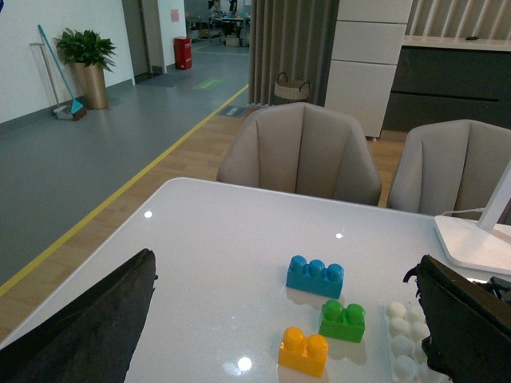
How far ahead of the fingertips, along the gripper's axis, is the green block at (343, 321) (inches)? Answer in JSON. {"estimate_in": 9.2}
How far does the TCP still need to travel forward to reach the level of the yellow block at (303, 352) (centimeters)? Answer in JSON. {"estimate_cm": 18.3}
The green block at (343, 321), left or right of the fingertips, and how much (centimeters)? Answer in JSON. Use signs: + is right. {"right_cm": 12.3}
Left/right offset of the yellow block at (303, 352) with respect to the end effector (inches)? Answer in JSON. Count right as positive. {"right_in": 2.3}
